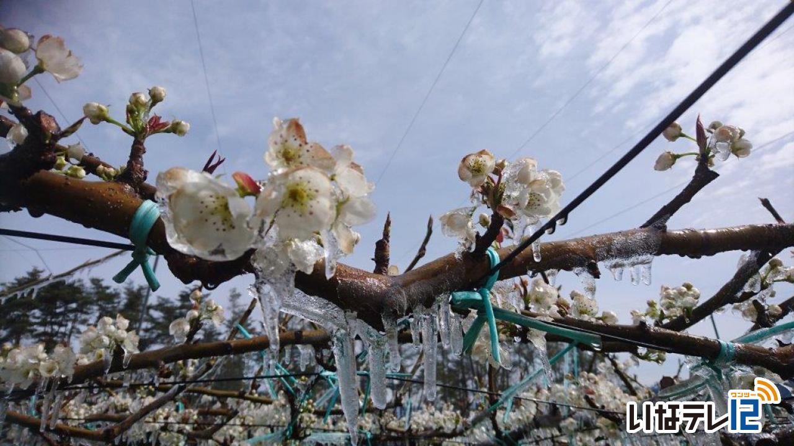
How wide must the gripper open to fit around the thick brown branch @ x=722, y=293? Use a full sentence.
The thick brown branch @ x=722, y=293 is approximately 15 mm in width.
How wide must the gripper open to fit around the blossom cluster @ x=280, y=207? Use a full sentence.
The blossom cluster @ x=280, y=207 is approximately 81 mm in width.
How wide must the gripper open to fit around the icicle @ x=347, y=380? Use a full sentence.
The icicle @ x=347, y=380 is approximately 9 mm in width.
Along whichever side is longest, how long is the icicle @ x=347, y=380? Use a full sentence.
The true length of the icicle @ x=347, y=380, not its pixel size, is 68 mm.
